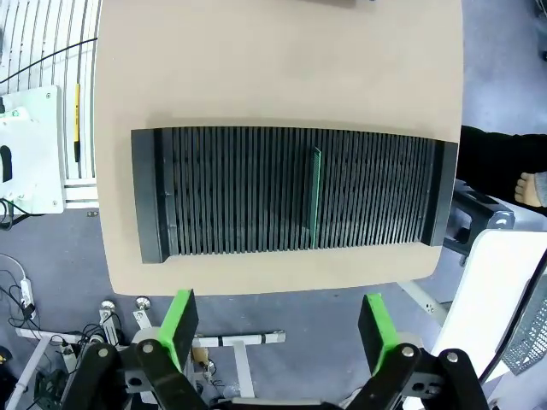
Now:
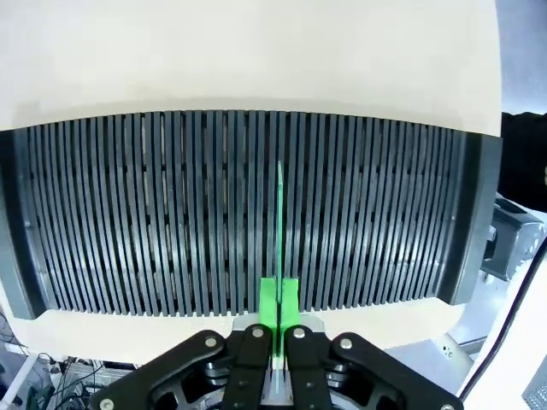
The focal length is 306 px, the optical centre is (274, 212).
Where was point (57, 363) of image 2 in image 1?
[70, 344]
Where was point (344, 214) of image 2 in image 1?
[366, 187]
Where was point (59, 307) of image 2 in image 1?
[179, 253]
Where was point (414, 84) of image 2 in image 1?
[406, 111]
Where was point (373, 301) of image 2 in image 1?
[380, 242]
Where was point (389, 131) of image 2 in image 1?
[391, 140]
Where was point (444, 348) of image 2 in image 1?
[427, 305]
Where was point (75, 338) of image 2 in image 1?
[177, 280]
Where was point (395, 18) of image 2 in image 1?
[397, 71]
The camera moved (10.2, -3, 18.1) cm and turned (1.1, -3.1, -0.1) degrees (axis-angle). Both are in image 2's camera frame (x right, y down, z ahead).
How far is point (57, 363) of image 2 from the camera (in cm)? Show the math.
In image 1: (70, 344)
Lens distortion: too large to triangulate
Estimated depth ≈ 117.9 cm
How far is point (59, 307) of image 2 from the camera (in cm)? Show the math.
In image 1: (179, 253)
Lens distortion: too large to triangulate
Estimated depth ≈ 24.0 cm
